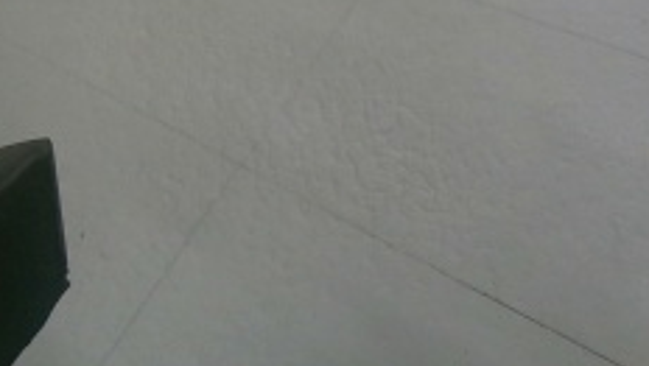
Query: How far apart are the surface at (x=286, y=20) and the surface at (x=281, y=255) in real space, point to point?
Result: Approximately 8.9 centimeters
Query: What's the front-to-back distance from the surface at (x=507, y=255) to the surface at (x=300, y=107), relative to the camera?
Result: Approximately 2.7 centimeters
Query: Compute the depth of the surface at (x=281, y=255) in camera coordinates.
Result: Approximately 18.5 centimeters
